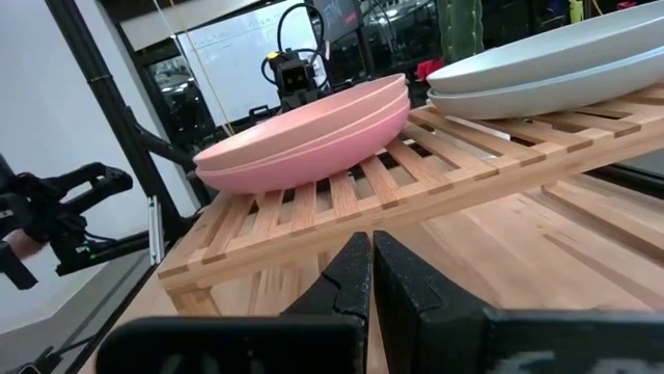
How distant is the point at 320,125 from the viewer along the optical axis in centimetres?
21.2

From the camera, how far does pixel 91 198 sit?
2.533ft

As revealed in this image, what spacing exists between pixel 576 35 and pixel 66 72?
9.281 feet

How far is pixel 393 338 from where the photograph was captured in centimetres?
7.7

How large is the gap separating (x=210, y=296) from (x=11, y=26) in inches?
112.69

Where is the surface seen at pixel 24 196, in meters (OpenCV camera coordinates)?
(-0.621, 0.016, 0.666)

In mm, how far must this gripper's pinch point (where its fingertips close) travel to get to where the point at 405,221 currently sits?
90

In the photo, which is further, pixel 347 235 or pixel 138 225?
pixel 138 225

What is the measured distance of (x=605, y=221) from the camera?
1.215 ft

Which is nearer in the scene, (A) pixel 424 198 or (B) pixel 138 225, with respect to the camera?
(A) pixel 424 198

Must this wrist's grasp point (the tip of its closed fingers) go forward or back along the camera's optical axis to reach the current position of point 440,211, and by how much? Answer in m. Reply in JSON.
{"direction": "forward", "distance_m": 0.084}

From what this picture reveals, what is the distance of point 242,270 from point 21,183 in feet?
2.43

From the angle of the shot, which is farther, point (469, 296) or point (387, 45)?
point (387, 45)

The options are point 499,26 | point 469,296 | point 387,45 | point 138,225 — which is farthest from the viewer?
point 387,45

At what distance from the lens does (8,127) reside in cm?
203.4

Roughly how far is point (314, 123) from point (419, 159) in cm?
8.0

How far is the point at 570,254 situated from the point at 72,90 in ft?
9.29

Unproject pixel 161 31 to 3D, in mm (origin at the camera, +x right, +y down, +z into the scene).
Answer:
(-1431, -1284, 2742)

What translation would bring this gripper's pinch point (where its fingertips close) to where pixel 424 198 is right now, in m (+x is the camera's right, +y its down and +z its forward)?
(0.040, -0.013, 0.081)

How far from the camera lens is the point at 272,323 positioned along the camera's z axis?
3.5cm

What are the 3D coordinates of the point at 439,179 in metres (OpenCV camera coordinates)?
(0.061, -0.005, 0.198)

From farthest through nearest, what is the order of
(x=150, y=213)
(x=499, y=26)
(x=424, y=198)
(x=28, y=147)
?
(x=499, y=26), (x=28, y=147), (x=150, y=213), (x=424, y=198)

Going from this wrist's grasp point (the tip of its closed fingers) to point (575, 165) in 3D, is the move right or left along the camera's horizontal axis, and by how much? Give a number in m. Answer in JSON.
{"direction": "right", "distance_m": 0.125}

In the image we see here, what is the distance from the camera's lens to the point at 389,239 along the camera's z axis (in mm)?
97

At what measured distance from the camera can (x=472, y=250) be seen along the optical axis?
40.2cm

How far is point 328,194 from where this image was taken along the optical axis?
0.791ft

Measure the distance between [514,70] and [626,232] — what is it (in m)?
0.26
